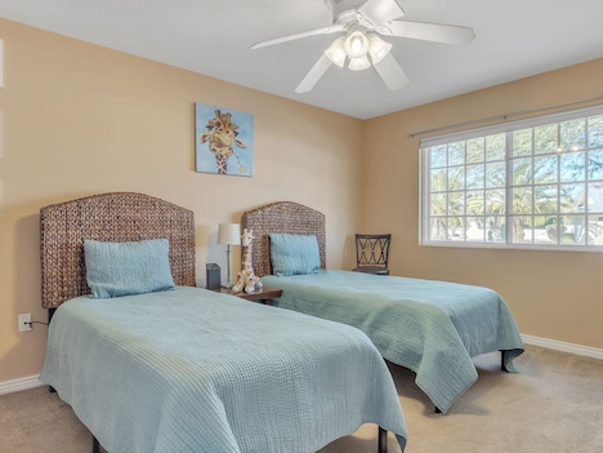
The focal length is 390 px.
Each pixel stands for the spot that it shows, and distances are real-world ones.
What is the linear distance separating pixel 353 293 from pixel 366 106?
248 cm

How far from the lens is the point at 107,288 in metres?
2.55

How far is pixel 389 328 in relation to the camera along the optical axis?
98.2 inches

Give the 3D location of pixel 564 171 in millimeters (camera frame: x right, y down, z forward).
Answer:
(2289, -479, 3381)

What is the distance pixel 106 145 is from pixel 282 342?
7.45ft

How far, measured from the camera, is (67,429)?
2.10 metres

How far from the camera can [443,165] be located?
13.9 ft

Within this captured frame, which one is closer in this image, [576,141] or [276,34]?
[276,34]

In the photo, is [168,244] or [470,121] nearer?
[168,244]

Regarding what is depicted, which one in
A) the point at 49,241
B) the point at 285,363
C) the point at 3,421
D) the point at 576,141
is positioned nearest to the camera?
the point at 285,363

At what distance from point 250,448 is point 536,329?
3150 millimetres

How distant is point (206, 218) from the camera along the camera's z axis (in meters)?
3.56

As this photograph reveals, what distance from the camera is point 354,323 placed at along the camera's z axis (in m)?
2.69

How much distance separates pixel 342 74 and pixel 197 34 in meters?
1.31

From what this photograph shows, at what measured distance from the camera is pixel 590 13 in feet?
8.08

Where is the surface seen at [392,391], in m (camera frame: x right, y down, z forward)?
(0.41, 0.75, 1.75)

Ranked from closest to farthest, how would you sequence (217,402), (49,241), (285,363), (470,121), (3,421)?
(217,402), (285,363), (3,421), (49,241), (470,121)

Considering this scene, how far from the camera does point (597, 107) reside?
3.17 metres

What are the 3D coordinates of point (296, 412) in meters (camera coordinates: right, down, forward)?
(-0.02, 0.70, 1.46)

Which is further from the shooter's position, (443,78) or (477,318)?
(443,78)

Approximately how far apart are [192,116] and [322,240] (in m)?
1.90

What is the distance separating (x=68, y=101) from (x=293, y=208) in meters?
2.19

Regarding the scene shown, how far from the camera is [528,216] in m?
3.58
